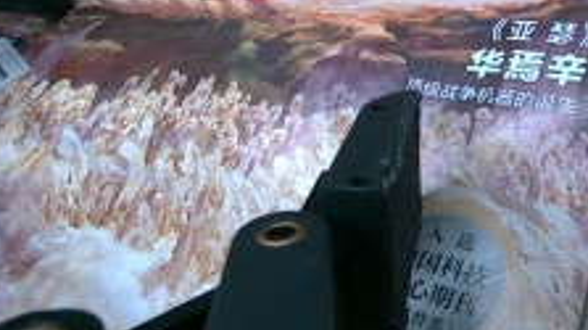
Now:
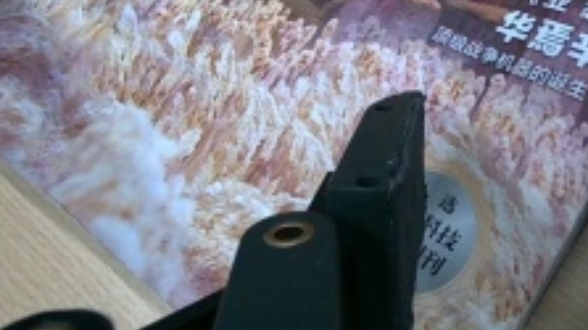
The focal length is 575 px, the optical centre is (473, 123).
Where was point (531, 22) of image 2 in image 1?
moved
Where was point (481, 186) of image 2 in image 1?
moved
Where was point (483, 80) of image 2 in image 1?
moved
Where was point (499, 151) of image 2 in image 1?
moved
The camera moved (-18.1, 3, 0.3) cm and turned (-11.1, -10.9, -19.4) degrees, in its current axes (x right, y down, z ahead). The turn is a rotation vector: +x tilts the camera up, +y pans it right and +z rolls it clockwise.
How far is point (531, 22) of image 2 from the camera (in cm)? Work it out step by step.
Match in image 1: it moved, so can't triangulate
Estimated depth: about 10.5 cm
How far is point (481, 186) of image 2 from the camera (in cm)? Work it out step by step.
Match in image 1: it moved, so can't triangulate
Estimated depth: about 9.6 cm
